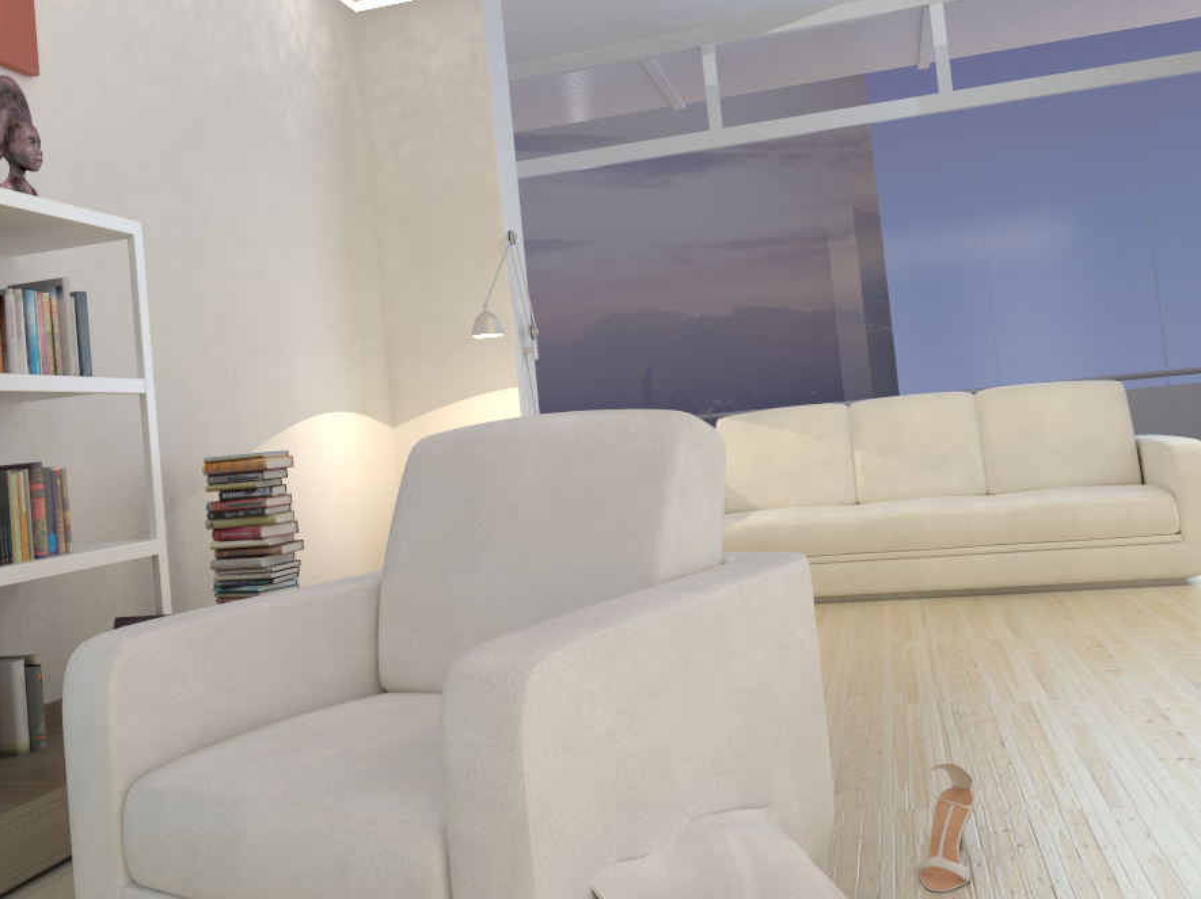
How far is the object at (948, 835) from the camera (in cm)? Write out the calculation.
Edges: (948, 763), (944, 891)
Actual span: about 22.7 cm
Span in pixels = sqrt((948 - 944)^2 + (891 - 763)^2) = 128 px
Focal length: about 1200 px
Distance = focal length * actual span / span in pixels = 1200 * 22.7 / 128 = 212.8 cm
